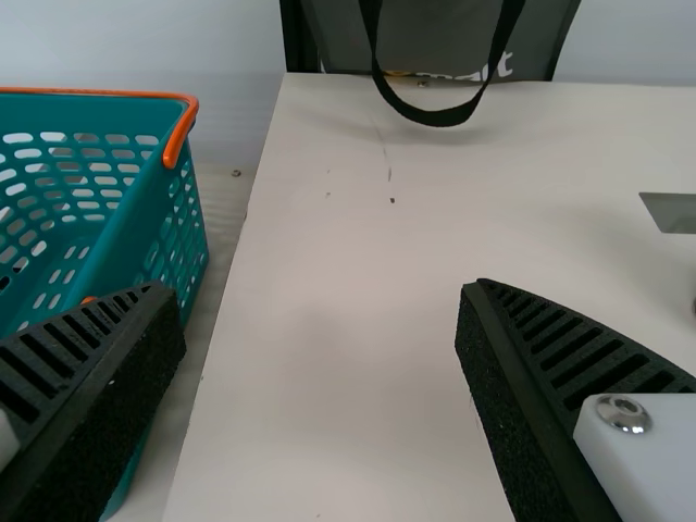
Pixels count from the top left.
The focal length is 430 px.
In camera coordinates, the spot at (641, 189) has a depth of 396 millimeters.
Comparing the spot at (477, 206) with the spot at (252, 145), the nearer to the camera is the spot at (477, 206).
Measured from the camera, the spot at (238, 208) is 578 millimeters away.
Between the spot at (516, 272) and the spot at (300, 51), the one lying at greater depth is the spot at (300, 51).
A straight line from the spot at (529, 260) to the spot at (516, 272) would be 18 millimeters long.
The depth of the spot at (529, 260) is 340 millimeters.
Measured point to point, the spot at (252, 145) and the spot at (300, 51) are 344 millimeters apart.
